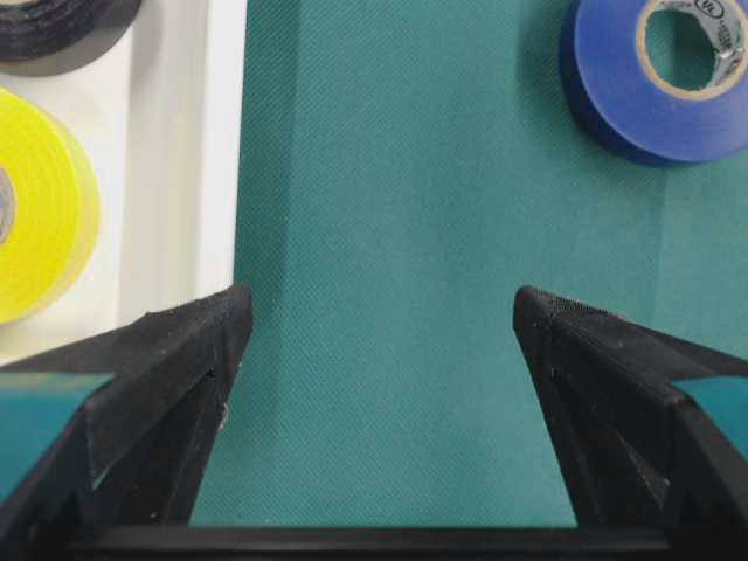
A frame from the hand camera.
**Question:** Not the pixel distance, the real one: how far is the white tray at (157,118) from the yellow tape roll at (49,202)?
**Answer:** 4.3 centimeters.

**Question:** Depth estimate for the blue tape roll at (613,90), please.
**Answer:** 22.7 centimeters.

